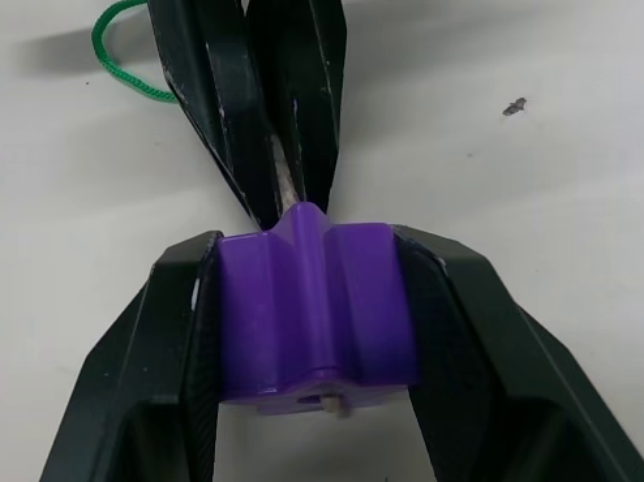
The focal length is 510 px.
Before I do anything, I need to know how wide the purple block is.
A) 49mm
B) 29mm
B
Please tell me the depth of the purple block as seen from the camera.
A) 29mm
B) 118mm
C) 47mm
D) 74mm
D
